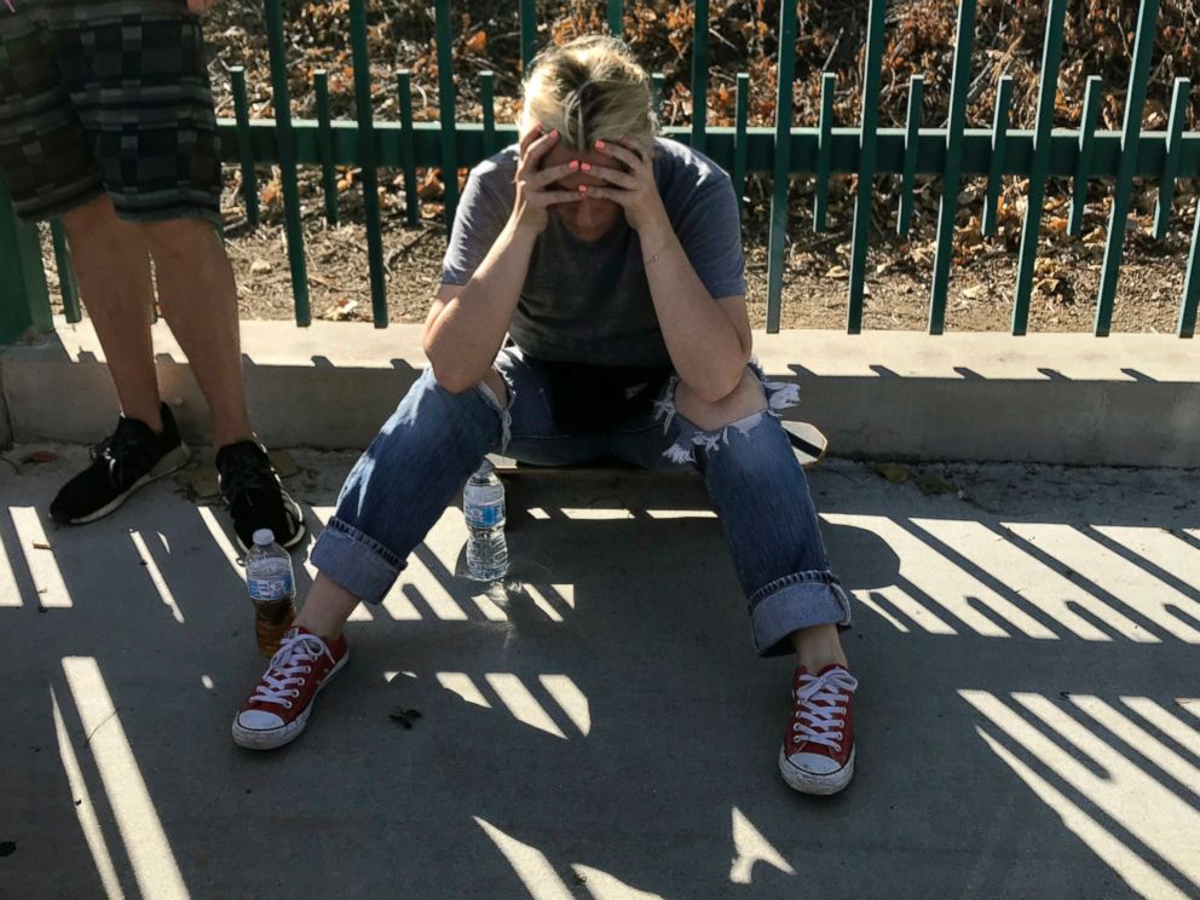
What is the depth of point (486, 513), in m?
3.531
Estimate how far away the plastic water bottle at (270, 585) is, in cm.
310.2
